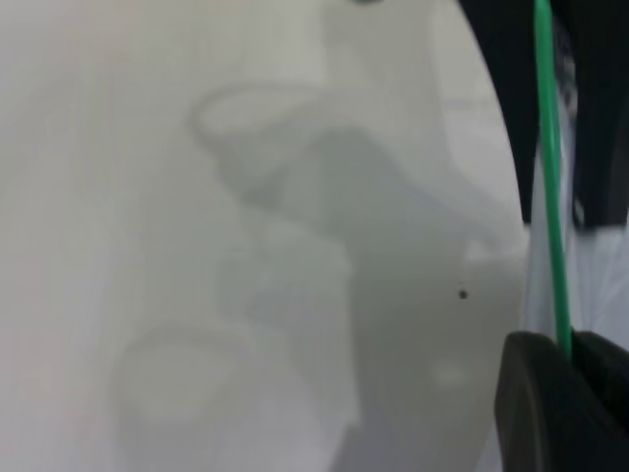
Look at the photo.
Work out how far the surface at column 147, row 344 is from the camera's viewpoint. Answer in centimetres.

About 25.7 centimetres.

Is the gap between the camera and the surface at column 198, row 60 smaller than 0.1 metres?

No.

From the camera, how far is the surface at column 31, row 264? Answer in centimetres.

About 26.6 centimetres.

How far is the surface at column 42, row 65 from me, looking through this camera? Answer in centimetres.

About 30.7 centimetres.

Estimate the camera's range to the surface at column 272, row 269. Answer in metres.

About 0.275 metres.

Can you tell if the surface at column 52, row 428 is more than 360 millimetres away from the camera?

No.

